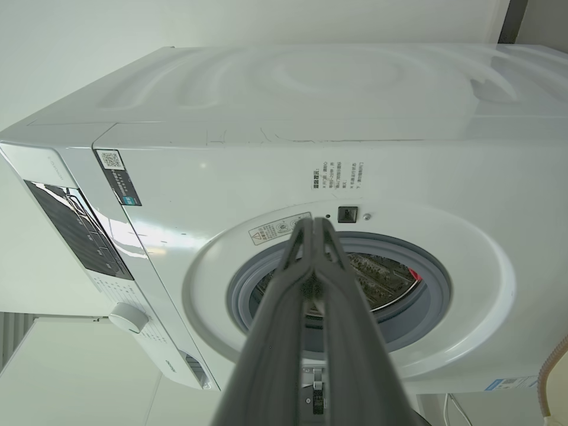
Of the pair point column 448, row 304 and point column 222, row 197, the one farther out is point column 448, row 304.
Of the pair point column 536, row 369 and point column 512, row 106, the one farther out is point column 536, row 369.
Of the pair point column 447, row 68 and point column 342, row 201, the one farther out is point column 447, row 68.
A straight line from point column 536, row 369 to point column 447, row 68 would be 61.2 centimeters long.
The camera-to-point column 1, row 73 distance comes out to 80.0 centimeters.
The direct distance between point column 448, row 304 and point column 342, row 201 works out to 26.7 centimeters.
